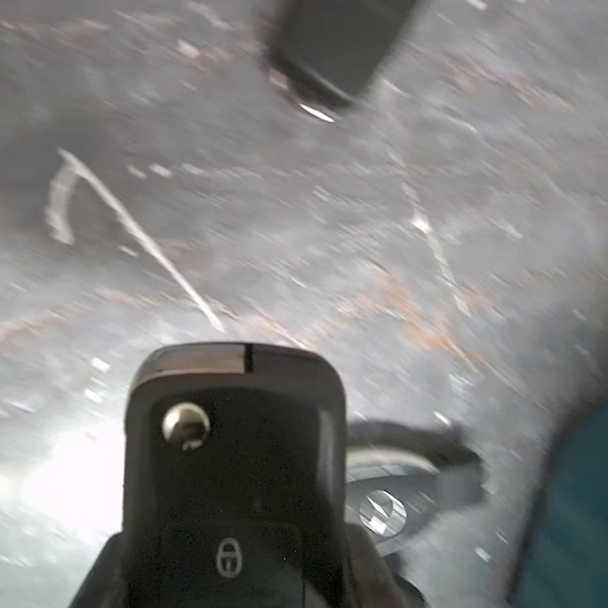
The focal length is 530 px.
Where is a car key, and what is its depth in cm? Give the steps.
Pixel: (232, 409)
Edges: (124, 534), (339, 540)
Size in pixels = sqrt((339 - 124)**2 + (540 - 534)**2) = 215 px
Real size ~ 3.1 cm
Distance from the camera = focal length * real size / size in pixels = 530 * 3.1 / 215 = 7.6 cm
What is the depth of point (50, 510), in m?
0.171
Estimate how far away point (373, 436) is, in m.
0.190
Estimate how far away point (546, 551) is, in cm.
19.3
